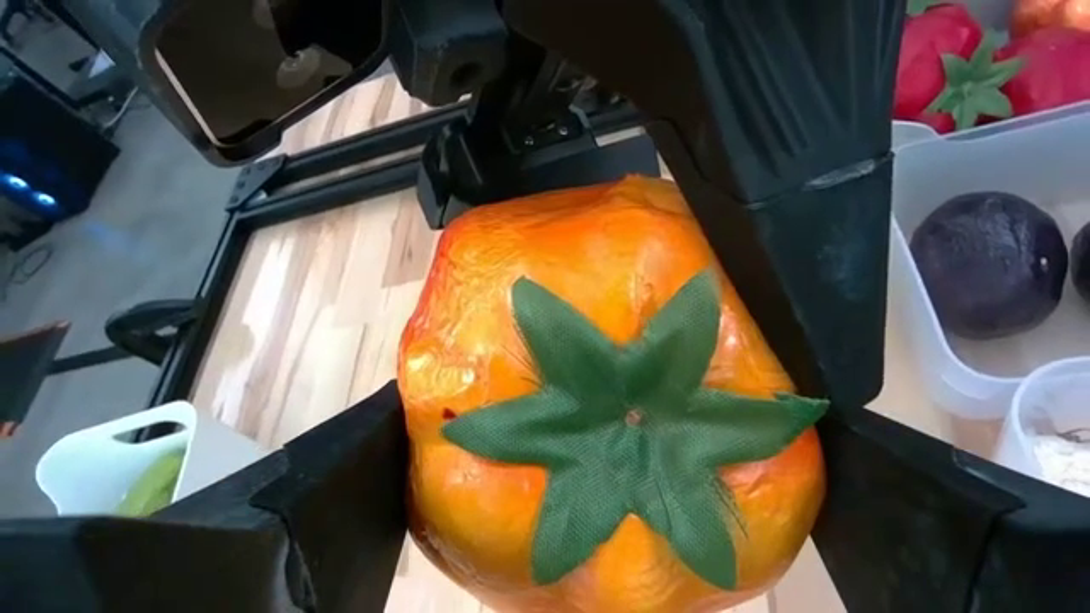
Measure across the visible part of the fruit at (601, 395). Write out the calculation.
Actual span ≈ 5.2 cm
Edge pixels: (402, 395), (775, 395)
Apparent span = 775 - 402 = 373 px
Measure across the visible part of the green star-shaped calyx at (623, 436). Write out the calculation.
Actual span ≈ 4.6 cm
Edge pixels: (548, 583), (708, 272)
Apparent span = sqrt((708 - 548)^2 + (583 - 272)^2) = 350 px
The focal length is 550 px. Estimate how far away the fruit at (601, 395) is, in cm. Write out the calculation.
Distance = focal length * actual span / apparent span = 550 * 5.2 / 373 = 7.7 cm
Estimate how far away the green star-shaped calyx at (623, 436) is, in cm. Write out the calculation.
Distance = focal length * actual span / apparent span = 550 * 4.6 / 350 = 7.2 cm
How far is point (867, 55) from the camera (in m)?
0.064
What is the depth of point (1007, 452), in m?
0.233
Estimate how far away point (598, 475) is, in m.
0.073
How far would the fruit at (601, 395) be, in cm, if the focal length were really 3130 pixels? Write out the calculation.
Distance = focal length * actual span / apparent span = 3130 * 5.2 / 373 = 43.6 cm
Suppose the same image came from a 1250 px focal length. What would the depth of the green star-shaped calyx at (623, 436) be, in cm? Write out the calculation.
Distance = focal length * actual span / apparent span = 1250 * 4.6 / 350 = 16.4 cm
